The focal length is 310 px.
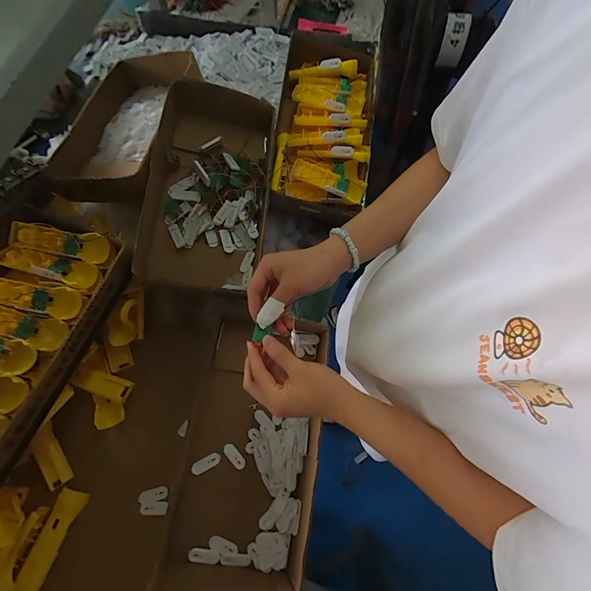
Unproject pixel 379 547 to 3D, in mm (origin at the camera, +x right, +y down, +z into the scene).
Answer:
(309, 927, 1151)

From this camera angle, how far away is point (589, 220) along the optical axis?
0.486 feet

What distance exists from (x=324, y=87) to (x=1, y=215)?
711mm

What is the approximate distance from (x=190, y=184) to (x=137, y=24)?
93.9 cm

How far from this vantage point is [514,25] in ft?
0.802

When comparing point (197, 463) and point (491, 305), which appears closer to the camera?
point (491, 305)

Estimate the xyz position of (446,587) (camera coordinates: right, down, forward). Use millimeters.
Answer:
(509, 982, 1049)

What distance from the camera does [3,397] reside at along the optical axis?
469 millimetres

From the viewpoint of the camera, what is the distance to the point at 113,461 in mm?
589

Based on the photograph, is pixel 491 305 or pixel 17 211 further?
pixel 17 211

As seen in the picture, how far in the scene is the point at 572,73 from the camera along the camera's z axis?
0.171 meters

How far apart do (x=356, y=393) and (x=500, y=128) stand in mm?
273

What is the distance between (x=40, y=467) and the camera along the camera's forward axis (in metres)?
0.573

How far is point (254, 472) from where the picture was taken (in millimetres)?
559

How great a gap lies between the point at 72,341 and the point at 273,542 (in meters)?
0.464

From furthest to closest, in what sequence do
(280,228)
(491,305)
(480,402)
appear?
(280,228)
(480,402)
(491,305)

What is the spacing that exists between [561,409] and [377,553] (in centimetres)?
131.7

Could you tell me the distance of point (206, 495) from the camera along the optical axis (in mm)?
537

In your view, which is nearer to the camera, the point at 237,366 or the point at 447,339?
the point at 447,339

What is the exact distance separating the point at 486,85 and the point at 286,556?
690mm

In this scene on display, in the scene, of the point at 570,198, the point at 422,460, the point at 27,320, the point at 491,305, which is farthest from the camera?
the point at 27,320

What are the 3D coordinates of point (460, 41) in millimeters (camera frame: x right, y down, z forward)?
(366, -562, 692)

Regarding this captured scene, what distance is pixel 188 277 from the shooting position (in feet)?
1.968
